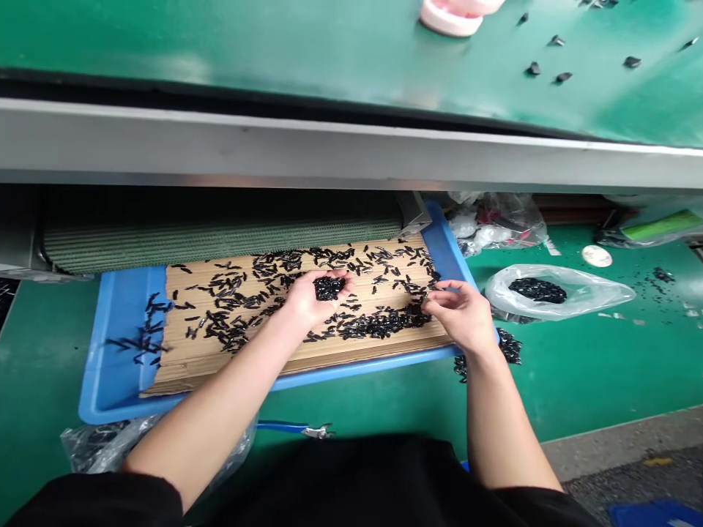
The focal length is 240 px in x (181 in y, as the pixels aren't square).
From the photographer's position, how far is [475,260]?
0.567 m

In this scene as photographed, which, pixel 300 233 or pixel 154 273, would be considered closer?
pixel 300 233

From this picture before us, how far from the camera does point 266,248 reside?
314 mm

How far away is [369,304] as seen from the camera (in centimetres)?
43.1

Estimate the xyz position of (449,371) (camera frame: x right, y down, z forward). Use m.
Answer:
(0.171, 0.253, 0.426)

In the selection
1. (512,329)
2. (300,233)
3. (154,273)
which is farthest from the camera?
(512,329)

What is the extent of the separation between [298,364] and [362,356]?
96 mm

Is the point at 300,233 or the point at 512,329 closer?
the point at 300,233

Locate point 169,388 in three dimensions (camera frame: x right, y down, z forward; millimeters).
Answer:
(-238, 216, 295)

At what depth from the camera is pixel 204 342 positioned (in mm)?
353

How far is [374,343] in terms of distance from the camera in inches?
15.46

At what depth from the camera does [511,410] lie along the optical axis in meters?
0.287

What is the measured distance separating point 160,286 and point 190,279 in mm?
49

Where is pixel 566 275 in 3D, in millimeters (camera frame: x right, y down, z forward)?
(388, 29, 447)

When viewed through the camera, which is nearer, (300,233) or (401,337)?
(300,233)

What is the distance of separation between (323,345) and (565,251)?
2.183ft

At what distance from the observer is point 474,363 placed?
31.7cm

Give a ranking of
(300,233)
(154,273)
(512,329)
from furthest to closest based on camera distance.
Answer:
(512,329) > (154,273) > (300,233)

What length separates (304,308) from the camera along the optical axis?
326 millimetres

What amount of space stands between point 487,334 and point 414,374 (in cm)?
17.7

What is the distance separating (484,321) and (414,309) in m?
0.130

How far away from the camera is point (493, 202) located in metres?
0.527

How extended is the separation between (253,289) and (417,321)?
30.2 centimetres
